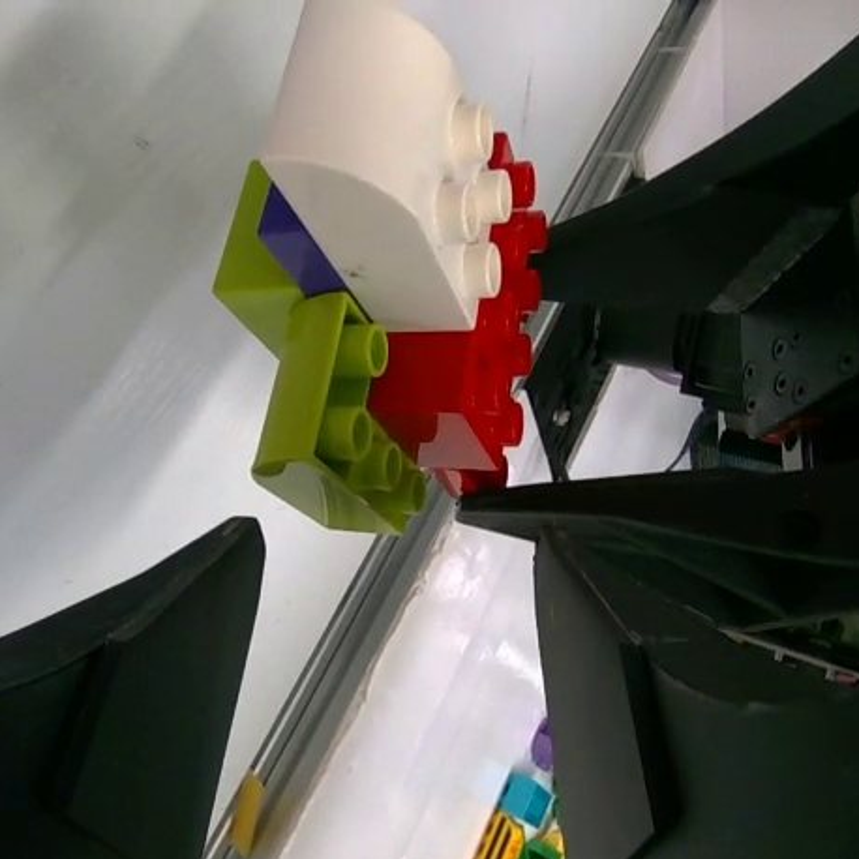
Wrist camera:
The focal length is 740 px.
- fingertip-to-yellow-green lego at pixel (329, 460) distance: 27 mm
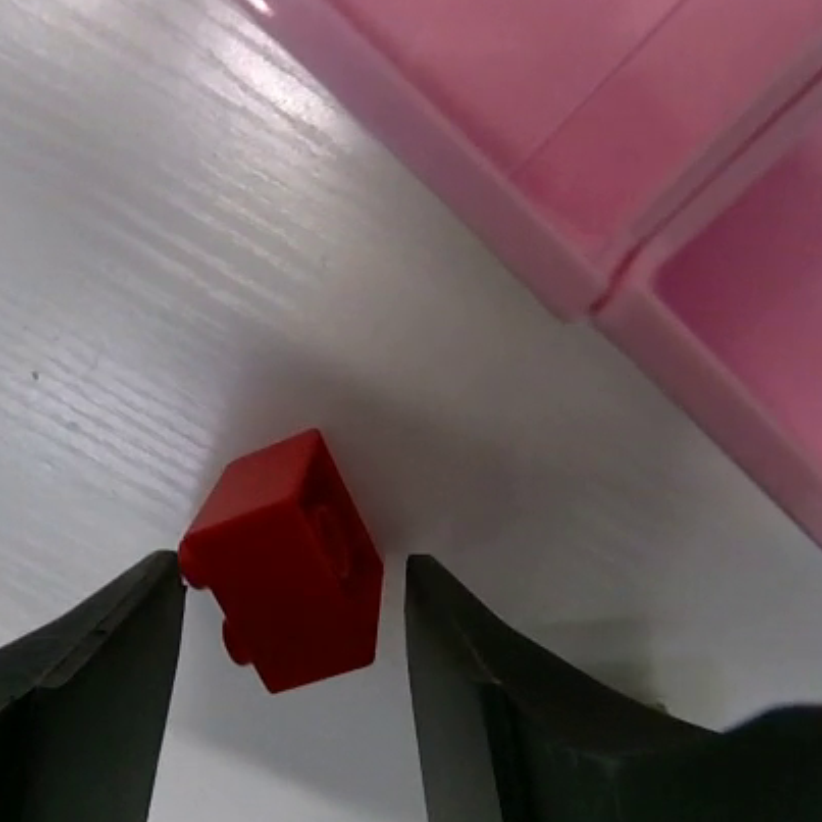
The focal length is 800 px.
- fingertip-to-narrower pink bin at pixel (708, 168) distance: 96 mm
